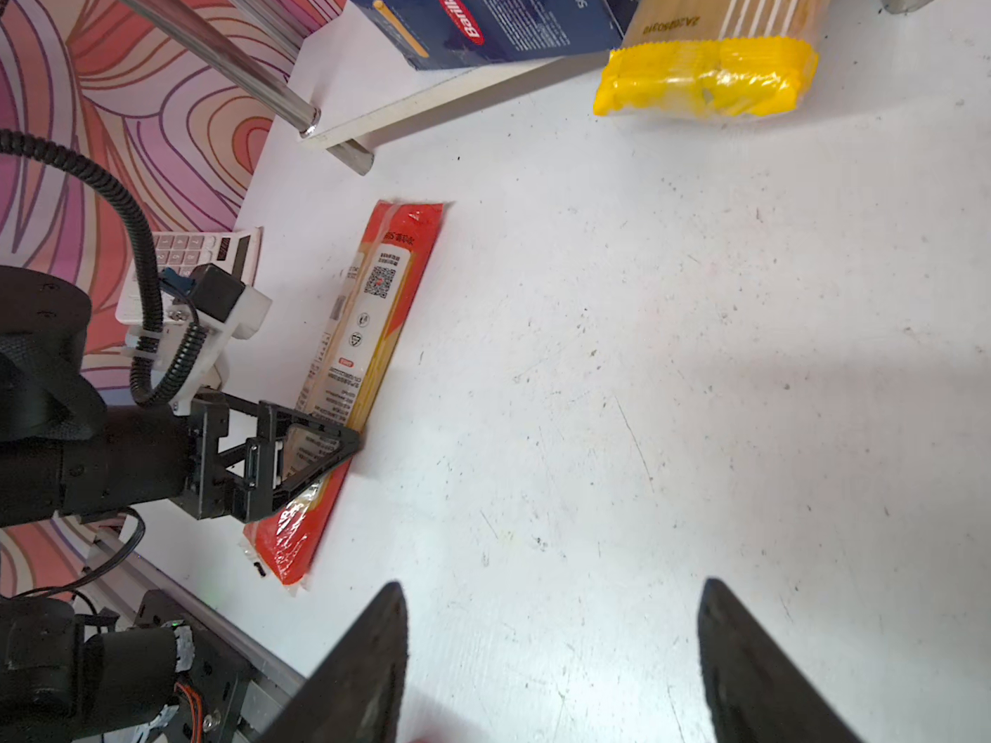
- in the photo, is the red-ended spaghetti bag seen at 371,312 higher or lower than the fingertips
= higher
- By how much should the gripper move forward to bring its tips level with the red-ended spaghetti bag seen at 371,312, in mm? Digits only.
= 277
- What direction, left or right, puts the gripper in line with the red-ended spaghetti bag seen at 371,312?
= left
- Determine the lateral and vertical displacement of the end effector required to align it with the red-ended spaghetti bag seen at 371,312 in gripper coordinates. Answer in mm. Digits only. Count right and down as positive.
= (-130, 62)
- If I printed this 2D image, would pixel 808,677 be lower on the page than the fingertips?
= yes
